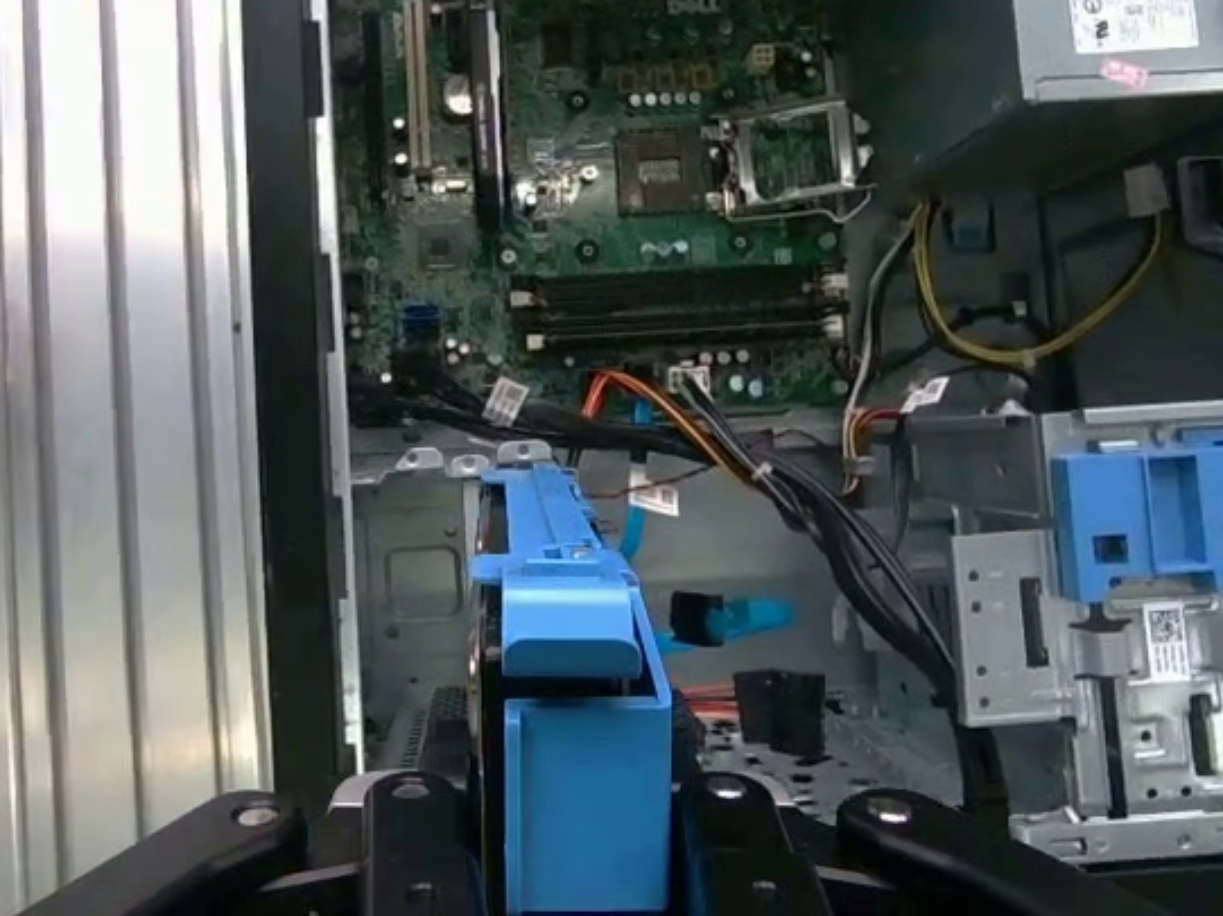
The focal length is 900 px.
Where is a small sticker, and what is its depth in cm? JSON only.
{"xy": [1165, 627], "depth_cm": 28.2}
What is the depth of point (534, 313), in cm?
42.3
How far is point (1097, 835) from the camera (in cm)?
27.3
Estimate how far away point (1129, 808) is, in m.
0.279
